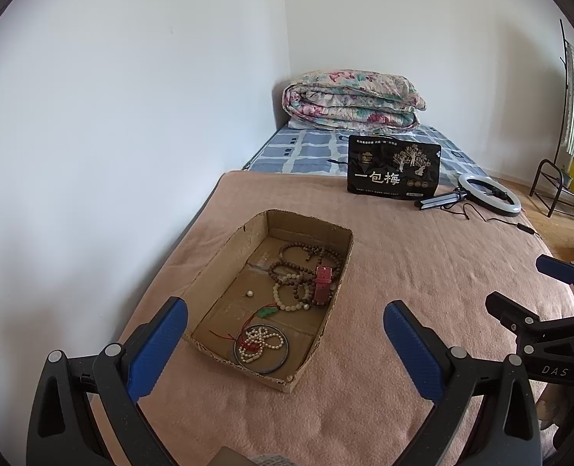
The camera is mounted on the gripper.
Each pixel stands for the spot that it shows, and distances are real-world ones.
How far is it from point [328, 126] over to point [270, 402]?

About 1.157 m.

How far is it from point [381, 87] over to point [326, 366]?

About 1.142 m.

How far is it from point [150, 114] over to point [350, 35]?

About 1.405 m.

